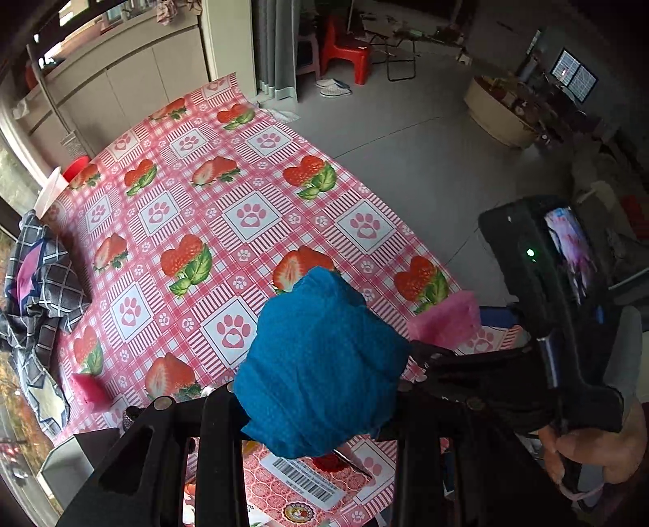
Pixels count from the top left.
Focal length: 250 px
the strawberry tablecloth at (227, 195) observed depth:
14.9 inches
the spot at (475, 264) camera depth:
40.3 inches
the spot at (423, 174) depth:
46.8 inches
